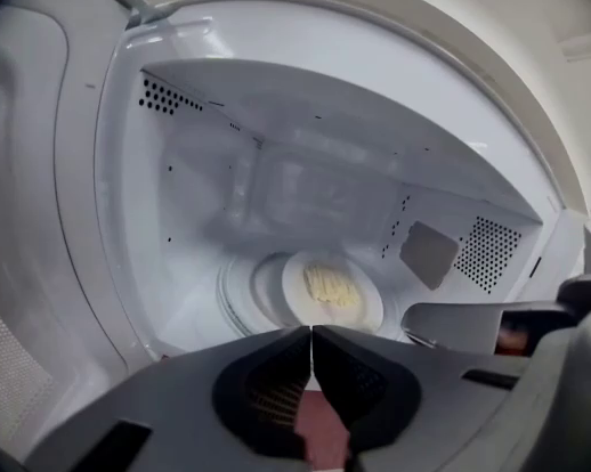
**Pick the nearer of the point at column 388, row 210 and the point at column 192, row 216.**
point at column 192, row 216

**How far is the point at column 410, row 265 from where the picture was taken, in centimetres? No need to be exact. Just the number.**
23

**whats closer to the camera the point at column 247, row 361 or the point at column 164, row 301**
point at column 247, row 361

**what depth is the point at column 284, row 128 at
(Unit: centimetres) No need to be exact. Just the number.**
20

